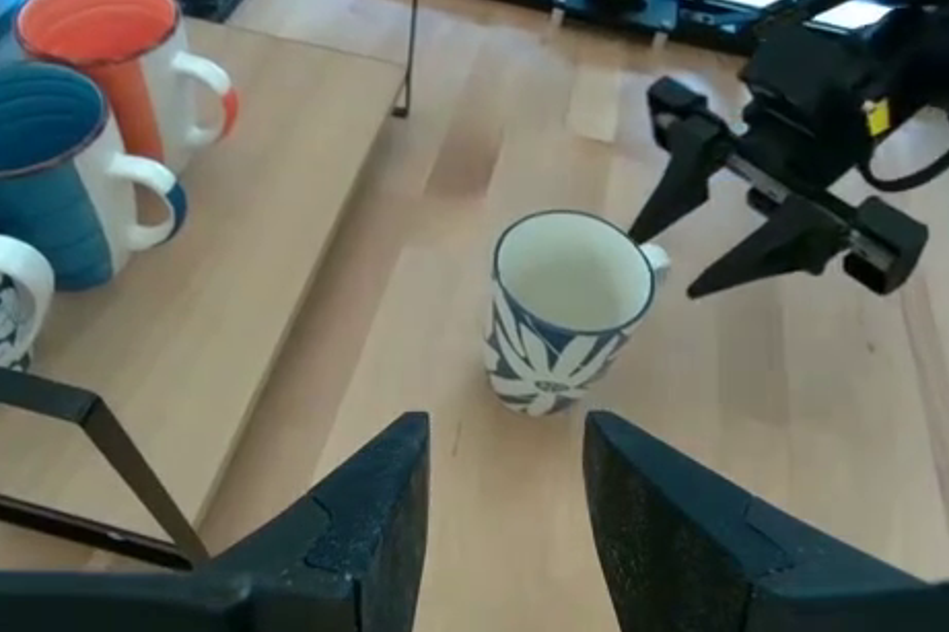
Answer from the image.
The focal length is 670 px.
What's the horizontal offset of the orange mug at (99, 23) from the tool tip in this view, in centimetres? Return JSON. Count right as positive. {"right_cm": -21.5}
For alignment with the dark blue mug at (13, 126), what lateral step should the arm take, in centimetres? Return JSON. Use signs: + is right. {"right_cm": -24.2}
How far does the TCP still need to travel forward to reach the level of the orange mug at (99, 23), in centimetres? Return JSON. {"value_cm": 33.2}
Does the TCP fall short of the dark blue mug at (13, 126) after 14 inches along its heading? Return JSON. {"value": false}
